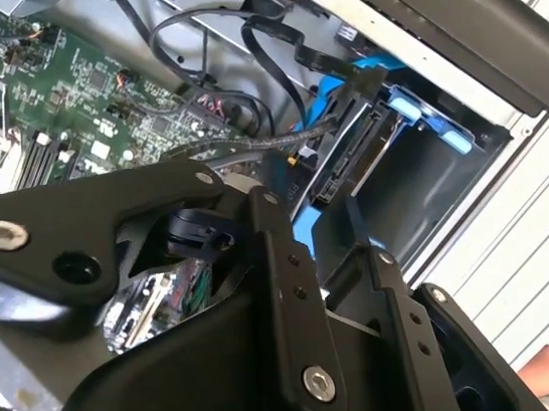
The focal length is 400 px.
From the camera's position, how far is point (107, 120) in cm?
34.2

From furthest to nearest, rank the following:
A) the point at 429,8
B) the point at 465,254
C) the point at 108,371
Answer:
the point at 465,254 > the point at 429,8 > the point at 108,371

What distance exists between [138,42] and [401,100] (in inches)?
9.39

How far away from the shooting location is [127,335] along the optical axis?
41.5 cm

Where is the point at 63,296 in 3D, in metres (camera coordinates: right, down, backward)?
(-0.033, 0.014, -0.063)

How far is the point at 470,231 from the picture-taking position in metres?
0.384

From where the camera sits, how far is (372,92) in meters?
0.159

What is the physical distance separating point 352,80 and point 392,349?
0.363 ft

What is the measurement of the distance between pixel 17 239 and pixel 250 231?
52 mm

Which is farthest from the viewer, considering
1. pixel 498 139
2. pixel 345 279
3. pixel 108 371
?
pixel 498 139

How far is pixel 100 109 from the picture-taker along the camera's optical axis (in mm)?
339

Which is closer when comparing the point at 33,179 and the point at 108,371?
the point at 108,371

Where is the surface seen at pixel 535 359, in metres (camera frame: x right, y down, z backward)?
(0.383, 0.226, -0.561)

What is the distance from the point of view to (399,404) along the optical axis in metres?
0.074

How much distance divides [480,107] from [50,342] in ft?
0.615

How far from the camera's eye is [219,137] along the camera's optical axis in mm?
343

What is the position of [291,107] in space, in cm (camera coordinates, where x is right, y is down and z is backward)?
(1.5, -8.5, -34.3)

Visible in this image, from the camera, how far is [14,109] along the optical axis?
0.342 m

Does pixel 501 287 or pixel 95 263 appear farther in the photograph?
pixel 501 287

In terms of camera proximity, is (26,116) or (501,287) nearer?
(26,116)

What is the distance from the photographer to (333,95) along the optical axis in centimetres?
22.7

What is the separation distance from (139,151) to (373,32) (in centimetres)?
24.1

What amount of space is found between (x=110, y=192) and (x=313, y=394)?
5.9 cm
